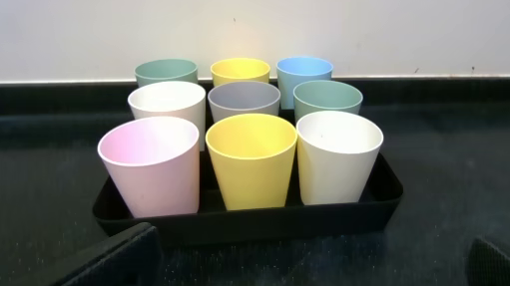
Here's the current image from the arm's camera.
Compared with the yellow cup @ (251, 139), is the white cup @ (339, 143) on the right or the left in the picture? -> Right.
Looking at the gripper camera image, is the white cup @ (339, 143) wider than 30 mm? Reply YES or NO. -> YES.
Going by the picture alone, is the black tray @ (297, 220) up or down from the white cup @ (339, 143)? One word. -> Down.
